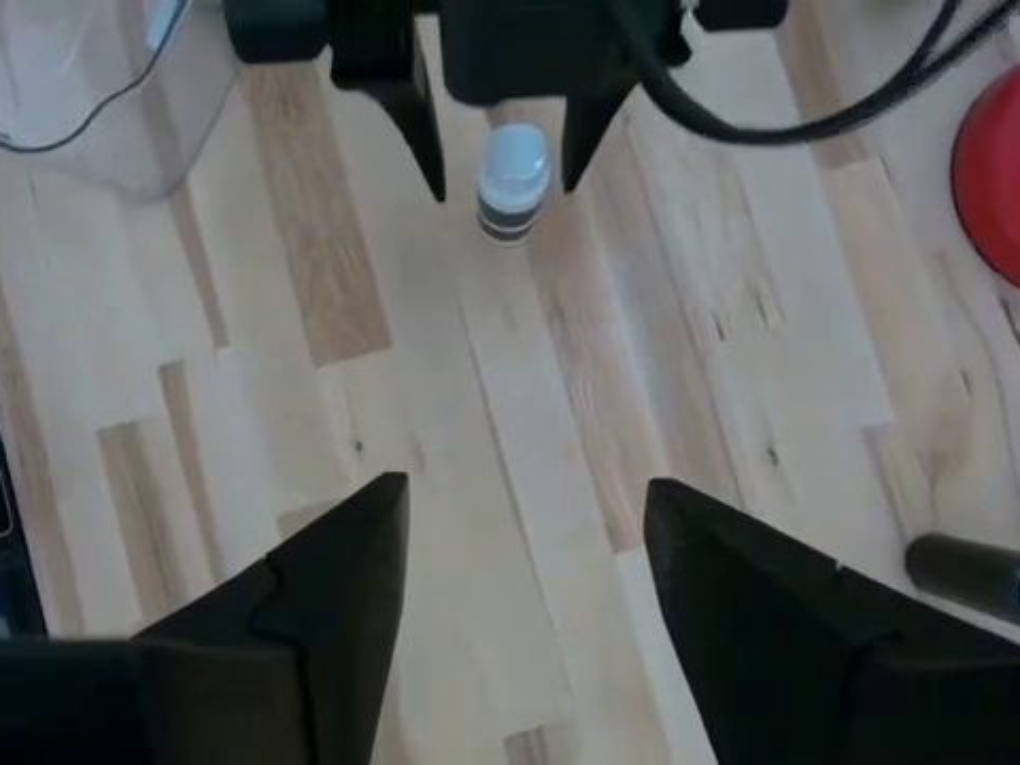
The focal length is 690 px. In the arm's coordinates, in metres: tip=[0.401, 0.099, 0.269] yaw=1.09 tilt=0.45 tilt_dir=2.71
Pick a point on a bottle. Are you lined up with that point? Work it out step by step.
Bottle: at (1006, 583)
Going straight down, the gripper lands at: (499, 465)
Error right in the picture ≈ 0.232 m
Error up in the picture ≈ -0.053 m
Picture right, in the arm's axes = (cos(yaw), sin(yaw)) = (cos(1.09), sin(1.09)) = (0.462, 0.887)
Picture up, in the arm's axes = (-sin(yaw), cos(yaw)) = (-0.887, 0.462)
Move = error right · picture right + error up · picture up = 0.232 · (0.462, 0.887) + (-0.053) · (-0.887, 0.462) = (0.154, 0.181) m
Goal = tip + move = (0.401, 0.099) + (0.154, 0.181) = (0.555, 0.280) m
Length of the move = √(0.154² + 0.181²) = 0.238 m
Lined up (within 0.02 m)? 0.238 ≥ 0.02, so no
